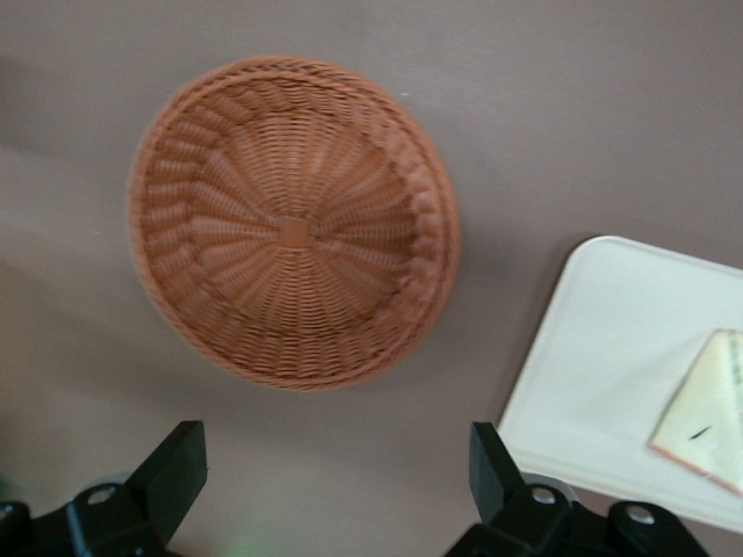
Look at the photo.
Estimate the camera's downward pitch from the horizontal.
72 deg
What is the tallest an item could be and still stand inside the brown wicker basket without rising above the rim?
2 inches
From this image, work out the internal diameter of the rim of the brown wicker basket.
11 inches
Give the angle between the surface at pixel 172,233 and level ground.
57 deg
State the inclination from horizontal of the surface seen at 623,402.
0 deg
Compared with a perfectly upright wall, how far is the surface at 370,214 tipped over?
87 deg
